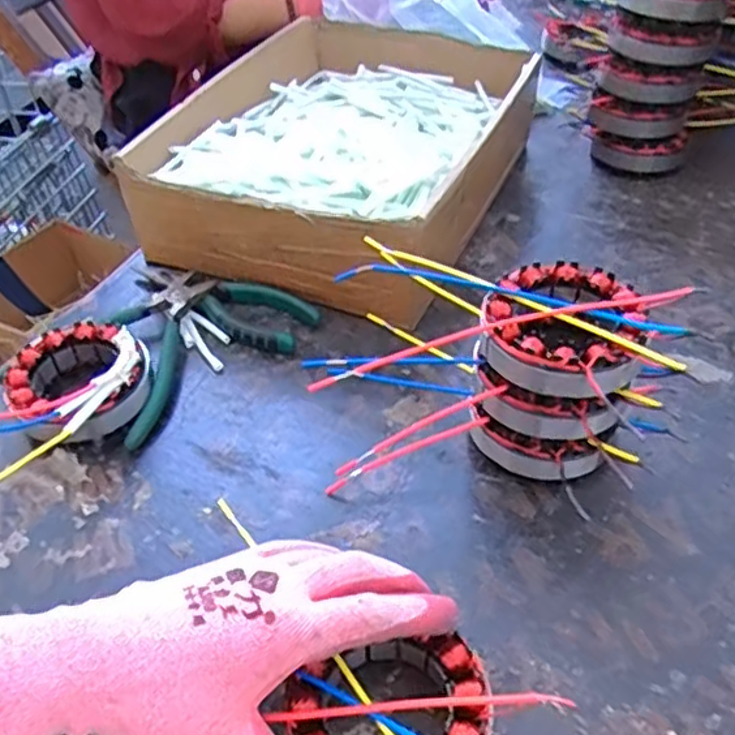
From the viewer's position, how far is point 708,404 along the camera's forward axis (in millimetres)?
479

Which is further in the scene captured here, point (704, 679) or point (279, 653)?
point (704, 679)

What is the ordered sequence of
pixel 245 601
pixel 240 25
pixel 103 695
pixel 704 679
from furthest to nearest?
pixel 240 25
pixel 704 679
pixel 245 601
pixel 103 695

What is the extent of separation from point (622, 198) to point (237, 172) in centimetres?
33.5

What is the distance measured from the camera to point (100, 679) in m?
0.268

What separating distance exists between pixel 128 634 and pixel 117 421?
210mm

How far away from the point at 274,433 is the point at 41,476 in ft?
0.458

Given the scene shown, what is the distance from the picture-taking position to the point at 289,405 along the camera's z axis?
0.488 metres

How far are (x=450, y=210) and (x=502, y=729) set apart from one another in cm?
33.0

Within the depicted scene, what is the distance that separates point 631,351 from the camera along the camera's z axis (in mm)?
381

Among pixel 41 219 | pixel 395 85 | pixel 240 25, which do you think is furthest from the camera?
pixel 41 219

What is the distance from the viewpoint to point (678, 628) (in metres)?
0.371

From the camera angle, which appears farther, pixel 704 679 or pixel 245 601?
pixel 704 679

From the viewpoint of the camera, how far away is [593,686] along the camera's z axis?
1.155 feet

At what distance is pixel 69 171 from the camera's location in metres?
1.287

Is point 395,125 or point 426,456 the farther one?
point 395,125

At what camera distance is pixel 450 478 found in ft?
1.461

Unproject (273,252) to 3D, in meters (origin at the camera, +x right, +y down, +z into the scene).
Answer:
(-0.067, -0.081, 0.535)

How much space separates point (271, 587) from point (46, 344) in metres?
0.271

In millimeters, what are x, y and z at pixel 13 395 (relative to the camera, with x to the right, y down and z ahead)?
(-212, 17, 455)

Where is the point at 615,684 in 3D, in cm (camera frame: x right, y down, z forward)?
(11.5, 14.7, 35.2)

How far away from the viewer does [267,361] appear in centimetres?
52.0

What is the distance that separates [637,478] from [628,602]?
79 mm
